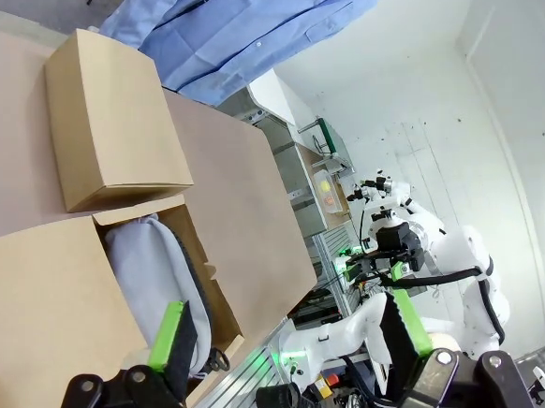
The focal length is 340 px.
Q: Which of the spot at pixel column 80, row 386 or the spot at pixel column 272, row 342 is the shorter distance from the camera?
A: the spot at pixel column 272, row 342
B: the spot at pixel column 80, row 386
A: B: the spot at pixel column 80, row 386
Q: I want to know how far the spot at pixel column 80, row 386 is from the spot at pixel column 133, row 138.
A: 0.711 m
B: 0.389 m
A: B: 0.389 m
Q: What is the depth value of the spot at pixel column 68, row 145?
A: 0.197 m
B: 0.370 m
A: B: 0.370 m
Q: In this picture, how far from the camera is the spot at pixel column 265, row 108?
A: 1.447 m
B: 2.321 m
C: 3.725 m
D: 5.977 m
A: A: 1.447 m
